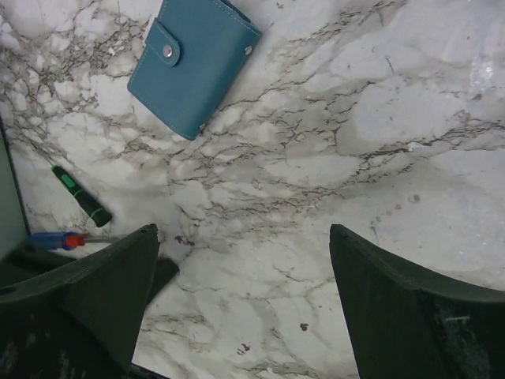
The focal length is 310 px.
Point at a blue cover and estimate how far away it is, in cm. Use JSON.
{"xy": [211, 39], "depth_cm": 22.7}
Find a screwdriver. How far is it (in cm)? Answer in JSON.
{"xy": [88, 203], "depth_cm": 35.5}
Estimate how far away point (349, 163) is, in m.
0.23
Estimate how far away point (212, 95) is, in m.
0.25
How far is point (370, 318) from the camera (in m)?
0.10
